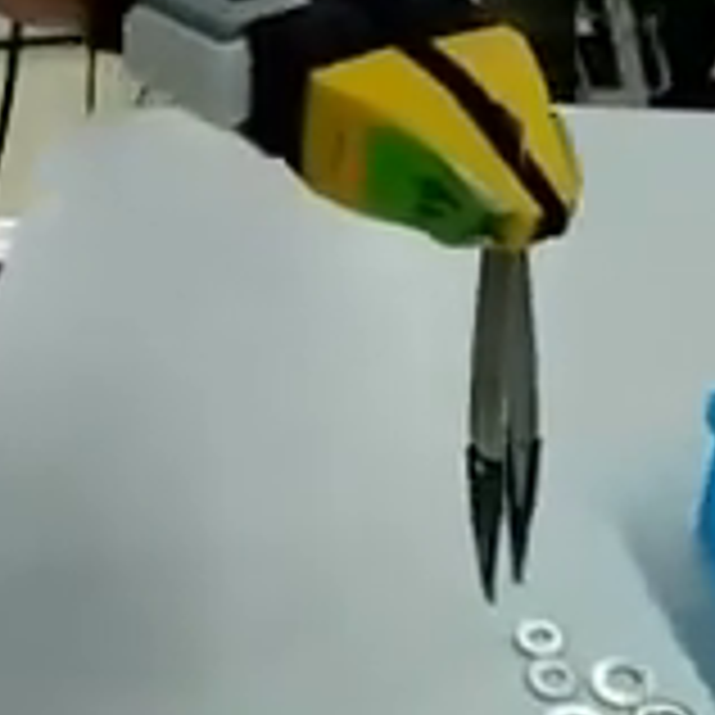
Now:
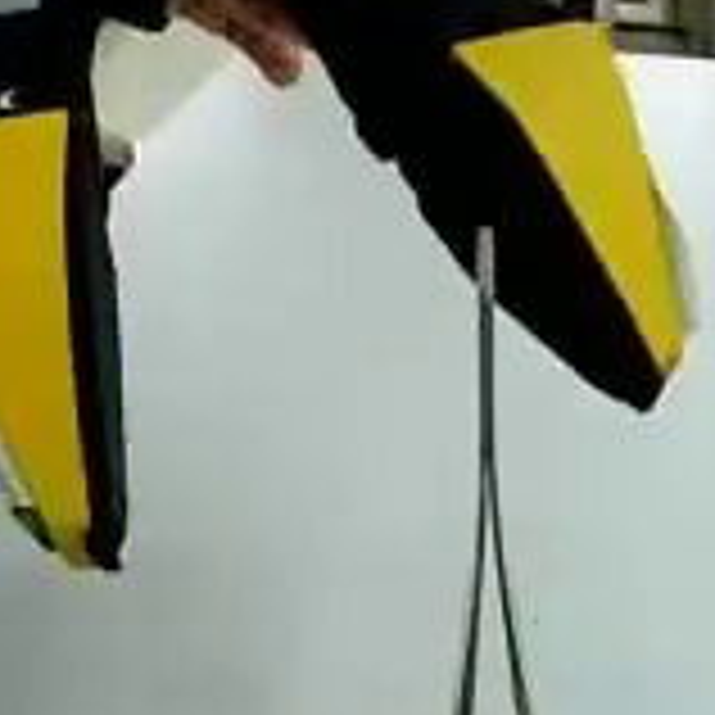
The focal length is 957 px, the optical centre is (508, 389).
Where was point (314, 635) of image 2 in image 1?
[321, 541]
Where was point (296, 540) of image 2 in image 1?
[282, 484]
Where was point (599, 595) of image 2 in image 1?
hidden
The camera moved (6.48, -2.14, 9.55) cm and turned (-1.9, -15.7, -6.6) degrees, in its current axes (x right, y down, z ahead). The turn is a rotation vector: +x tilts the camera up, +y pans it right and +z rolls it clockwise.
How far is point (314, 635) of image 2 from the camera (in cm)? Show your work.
In image 1: (321, 541)
Lens distortion: too large to triangulate
Estimated depth ≈ 21.7 cm
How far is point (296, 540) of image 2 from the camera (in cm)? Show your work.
In image 1: (282, 484)
Lens distortion: small
Corrected for the turn = (282, 484) rotated by (1.9, 15.7, 6.6) degrees = (541, 439)
Shift in x = 541 - 296 = 245 px
Pixels from centre = 541 - 508 = 33 px
Depth = (focal length × move right - pixels from centre × move ahead) / shift = (957 × 6.48 - 33 × 9.55) / 245 = (6201.36 - 315.15) / 245 = 5886.21 / 245 = 24.0 cm
